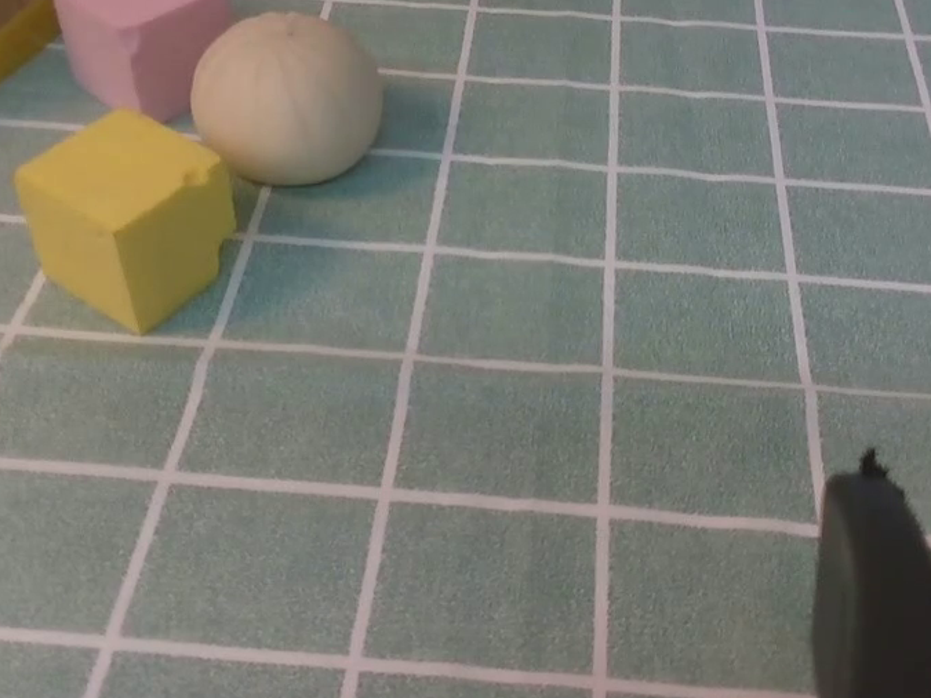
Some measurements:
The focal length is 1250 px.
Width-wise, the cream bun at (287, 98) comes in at 5.2cm.
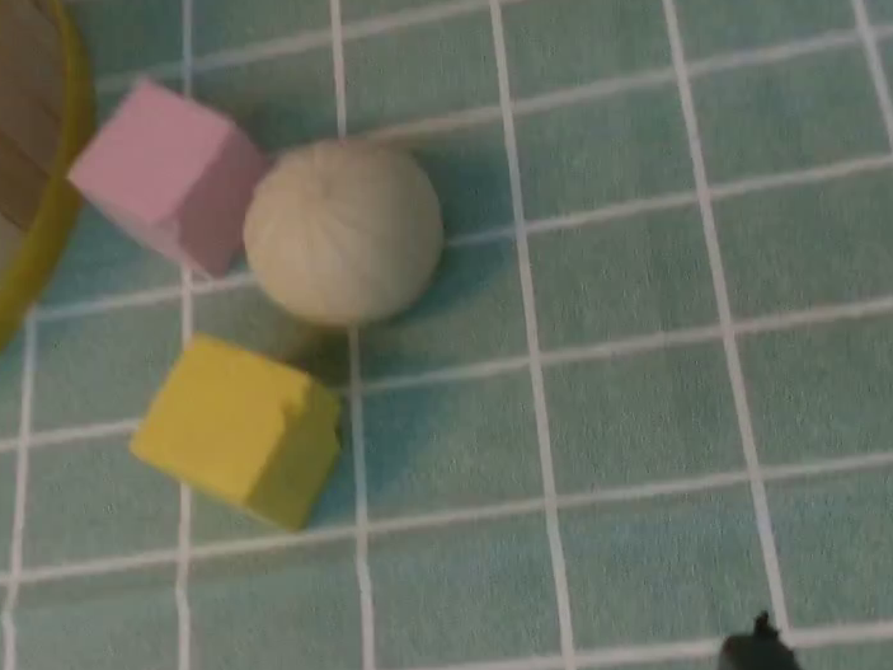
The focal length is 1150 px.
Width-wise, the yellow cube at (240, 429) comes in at 4.7cm.
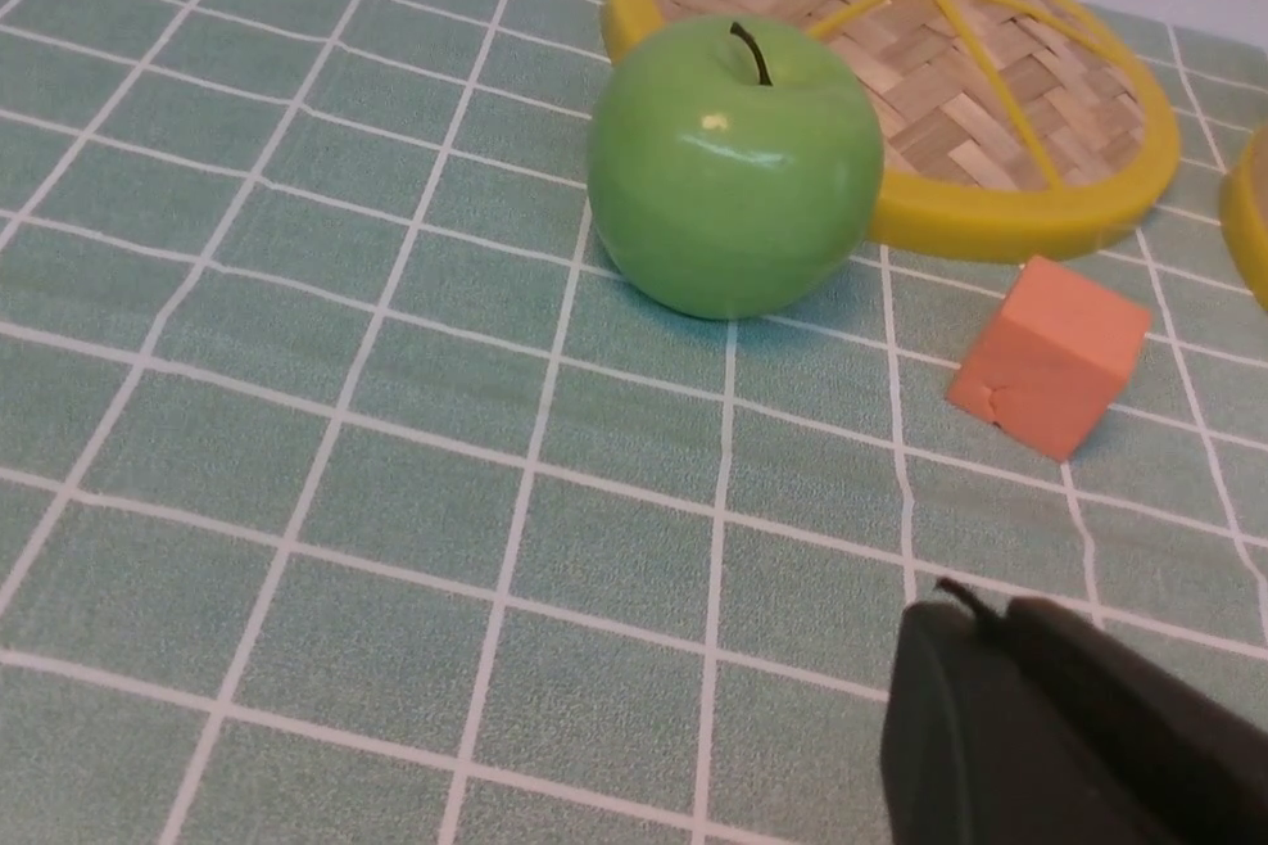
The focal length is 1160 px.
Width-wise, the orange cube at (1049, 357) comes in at 3.8cm.
